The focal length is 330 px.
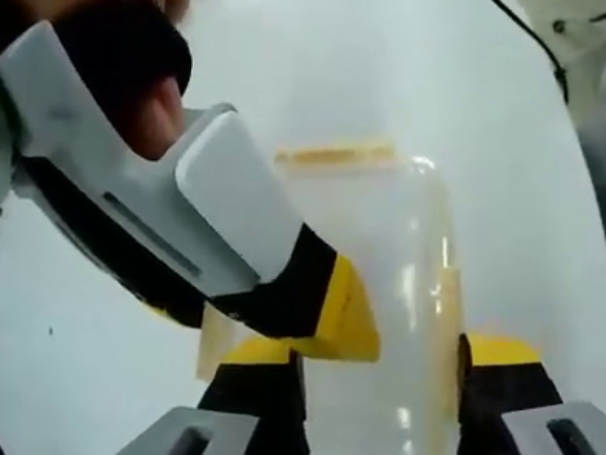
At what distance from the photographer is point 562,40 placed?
2.837 ft

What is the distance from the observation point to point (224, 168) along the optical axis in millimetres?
50

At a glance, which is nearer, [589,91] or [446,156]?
[446,156]

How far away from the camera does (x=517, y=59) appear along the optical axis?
20.3cm

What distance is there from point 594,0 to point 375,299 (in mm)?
1862

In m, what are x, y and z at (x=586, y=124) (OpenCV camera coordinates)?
(0.203, -0.070, 0.162)

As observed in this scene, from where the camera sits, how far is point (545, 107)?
18.3 centimetres

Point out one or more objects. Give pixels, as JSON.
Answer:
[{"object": "clear container", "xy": [387, 320]}]

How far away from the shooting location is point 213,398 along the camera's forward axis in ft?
0.245

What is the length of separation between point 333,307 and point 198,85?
0.357 m

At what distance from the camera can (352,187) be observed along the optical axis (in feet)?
0.747

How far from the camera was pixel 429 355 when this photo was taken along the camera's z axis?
0.566 ft

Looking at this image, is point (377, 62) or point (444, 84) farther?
point (377, 62)

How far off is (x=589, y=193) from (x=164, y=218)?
0.766ft

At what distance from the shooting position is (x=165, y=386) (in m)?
0.240

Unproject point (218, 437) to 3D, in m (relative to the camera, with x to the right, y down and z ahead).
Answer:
(-0.020, 0.044, 0.057)

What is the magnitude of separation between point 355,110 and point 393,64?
0.191 ft

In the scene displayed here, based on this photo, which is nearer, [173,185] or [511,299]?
[173,185]
